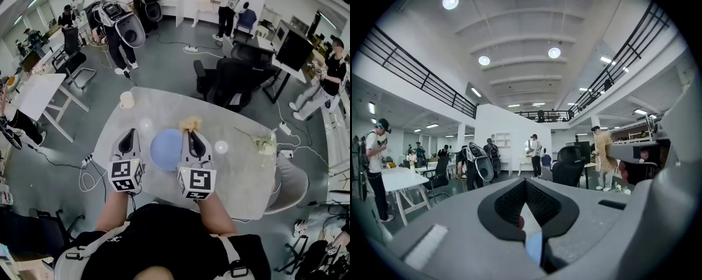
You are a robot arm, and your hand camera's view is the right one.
What's the z-distance of the surface at (x=457, y=154) from the camera?
Answer: 8.2 feet
Measure the surface at (x=457, y=154) to the surface at (x=559, y=71), straight line.
Answer: 22.7 feet
Of the surface at (x=522, y=175) and the surface at (x=579, y=104), which lies nearer to the camera?
Answer: the surface at (x=522, y=175)
What is the true 3D distance from the surface at (x=508, y=153) to the surface at (x=522, y=175)?
Answer: 3.5 feet
Compared with the surface at (x=559, y=71), is the surface at (x=461, y=137) closer to the camera? (yes/no)
Answer: yes
How far from the camera would you say the surface at (x=539, y=132) is?
Answer: 12.3 feet
